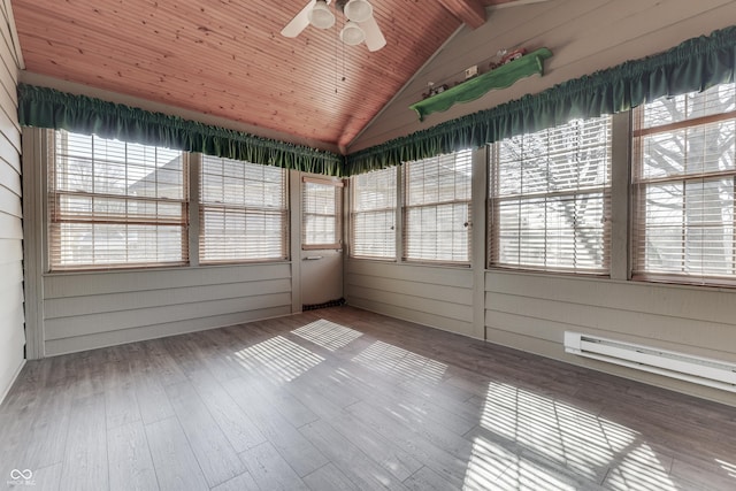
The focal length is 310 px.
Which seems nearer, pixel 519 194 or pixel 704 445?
pixel 704 445

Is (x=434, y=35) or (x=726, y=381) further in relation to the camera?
(x=434, y=35)

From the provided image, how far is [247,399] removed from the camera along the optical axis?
2.39 m

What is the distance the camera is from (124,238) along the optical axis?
11.9 feet

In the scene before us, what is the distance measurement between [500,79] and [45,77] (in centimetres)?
462

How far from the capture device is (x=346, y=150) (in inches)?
218

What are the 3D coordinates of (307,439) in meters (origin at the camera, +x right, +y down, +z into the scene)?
(-0.37, 1.19, 1.92)

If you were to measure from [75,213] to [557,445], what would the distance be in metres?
4.75

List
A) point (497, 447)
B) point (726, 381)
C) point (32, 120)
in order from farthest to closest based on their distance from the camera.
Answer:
point (32, 120) → point (726, 381) → point (497, 447)

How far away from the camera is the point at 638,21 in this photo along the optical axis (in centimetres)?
256

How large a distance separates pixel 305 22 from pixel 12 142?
2732mm

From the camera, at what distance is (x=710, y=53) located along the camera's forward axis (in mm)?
2207

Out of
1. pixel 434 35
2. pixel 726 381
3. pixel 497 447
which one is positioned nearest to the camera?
pixel 497 447

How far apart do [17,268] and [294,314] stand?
3.05 m

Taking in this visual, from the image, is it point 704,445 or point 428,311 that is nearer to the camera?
point 704,445

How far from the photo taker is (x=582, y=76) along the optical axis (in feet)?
9.17

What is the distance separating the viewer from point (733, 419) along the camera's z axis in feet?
6.92

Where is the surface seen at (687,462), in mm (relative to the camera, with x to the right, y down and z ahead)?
(1751, 1192, 1718)

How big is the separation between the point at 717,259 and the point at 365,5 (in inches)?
125

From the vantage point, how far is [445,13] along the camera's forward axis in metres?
3.67

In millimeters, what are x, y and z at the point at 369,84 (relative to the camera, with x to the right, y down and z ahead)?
(24, -2229, 4336)

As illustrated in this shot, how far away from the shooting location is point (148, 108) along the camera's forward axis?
12.0 feet

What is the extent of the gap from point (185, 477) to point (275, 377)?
3.80 feet
